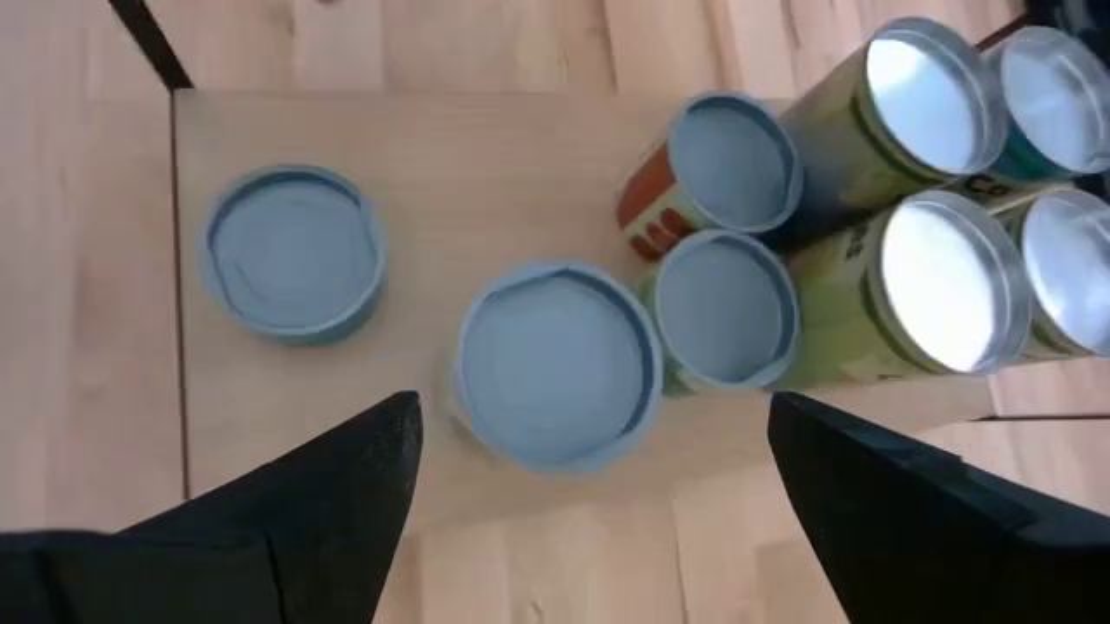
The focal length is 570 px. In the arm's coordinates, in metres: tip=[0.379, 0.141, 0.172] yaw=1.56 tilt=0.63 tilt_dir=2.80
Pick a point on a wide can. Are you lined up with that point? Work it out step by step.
Wide can: at (555, 363)
Going straight down, the gripper lands at: (541, 425)
Gap right in the image ≈ 0.005 m
Gap up in the image ≈ 0.019 m
Image right, in the arm's axes = (cos(yaw), sin(yaw)) = (cos(1.56), sin(1.56)) = (0.011, 1.000)
Image up, in the arm's axes = (-sin(yaw), cos(yaw)) = (-1.000, 0.011)
Move = gap right × image right + gap up × image up = 0.005 × (0.011, 1.000) + 0.019 × (-1.000, 0.011) = (-0.019, 0.005) m
Goal = tip + move = (0.379, 0.141) + (-0.019, 0.005) = (0.360, 0.146) m
Distance to move = √((-0.019)² + 0.005²) = 0.01965 m
Lined up (within 0.02 m)? 0.01965 < 0.02, so yes
